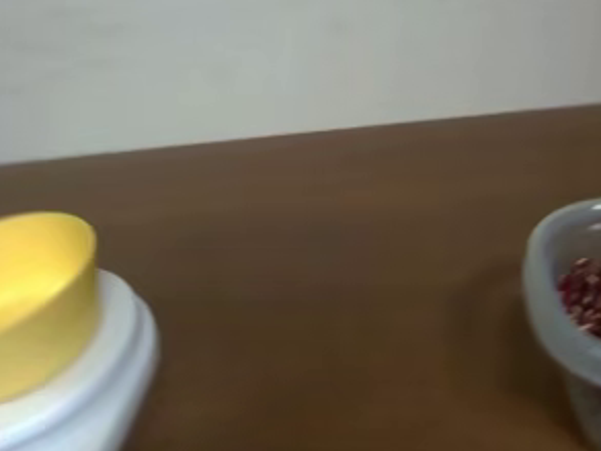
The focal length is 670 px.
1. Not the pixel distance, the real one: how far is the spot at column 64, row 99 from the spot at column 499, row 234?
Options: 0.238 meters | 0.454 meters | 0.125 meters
0.454 meters
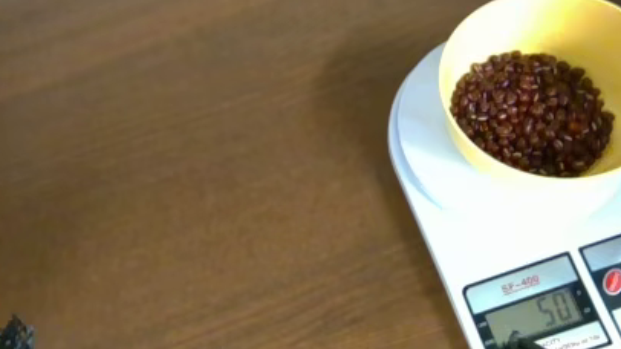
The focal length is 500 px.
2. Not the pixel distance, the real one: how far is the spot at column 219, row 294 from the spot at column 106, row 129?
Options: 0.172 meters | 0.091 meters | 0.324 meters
0.172 meters
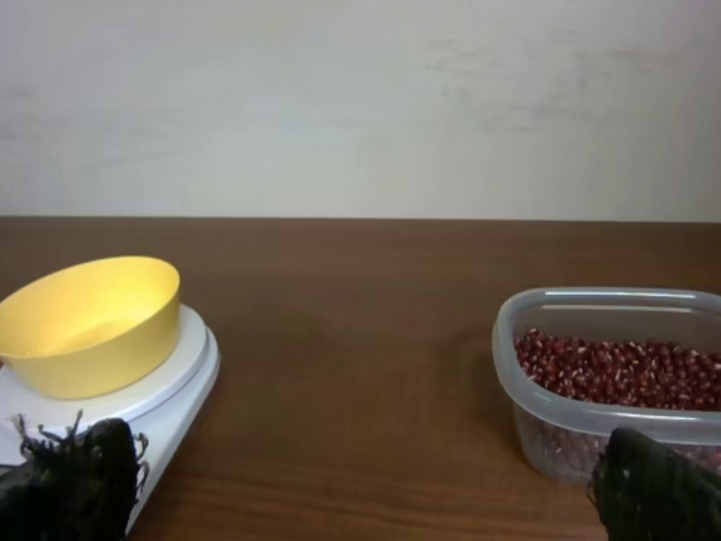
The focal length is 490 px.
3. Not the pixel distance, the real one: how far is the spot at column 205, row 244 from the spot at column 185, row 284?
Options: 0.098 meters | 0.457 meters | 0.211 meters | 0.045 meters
0.098 meters
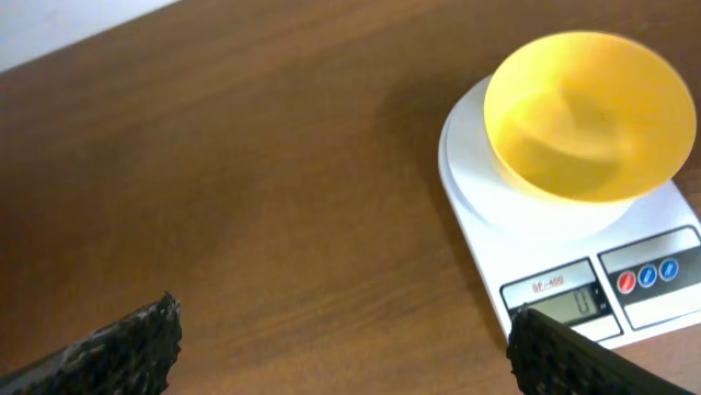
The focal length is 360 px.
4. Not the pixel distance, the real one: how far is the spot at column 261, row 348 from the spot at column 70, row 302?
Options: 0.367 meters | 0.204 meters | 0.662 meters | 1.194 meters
0.204 meters
